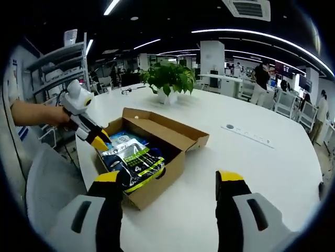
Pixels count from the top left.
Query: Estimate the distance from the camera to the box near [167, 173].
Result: 213 millimetres
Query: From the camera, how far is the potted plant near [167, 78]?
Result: 634 millimetres
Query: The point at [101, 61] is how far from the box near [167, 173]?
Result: 7198 millimetres
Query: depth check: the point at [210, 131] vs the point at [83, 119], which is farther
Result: The point at [210, 131]
